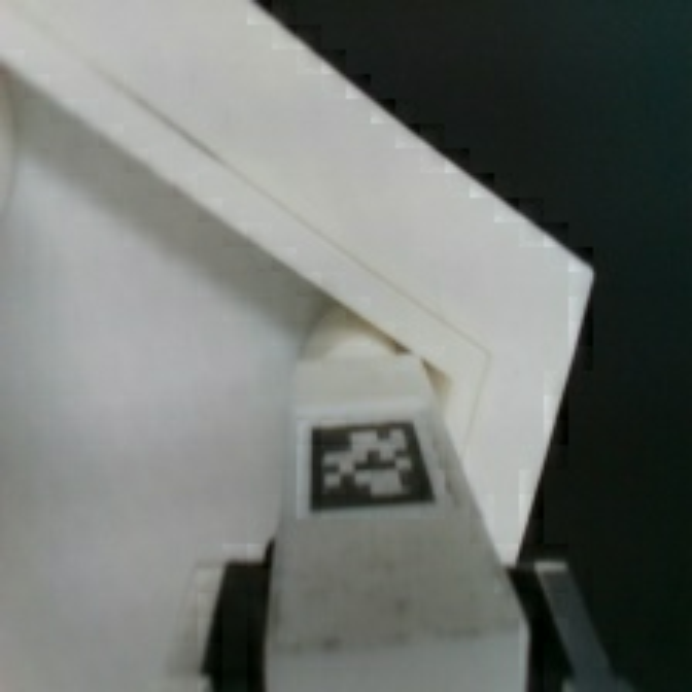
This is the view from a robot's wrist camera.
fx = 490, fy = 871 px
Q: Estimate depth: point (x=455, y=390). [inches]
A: 4.8 inches.
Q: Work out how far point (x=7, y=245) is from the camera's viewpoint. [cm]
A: 13.7 centimeters.
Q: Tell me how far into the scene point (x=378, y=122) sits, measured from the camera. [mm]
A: Somewhere near 113 millimeters.
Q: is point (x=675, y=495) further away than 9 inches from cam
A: no
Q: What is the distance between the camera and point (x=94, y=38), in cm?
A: The camera is 10.9 centimeters from point (x=94, y=38).
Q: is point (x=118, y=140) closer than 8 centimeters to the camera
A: no
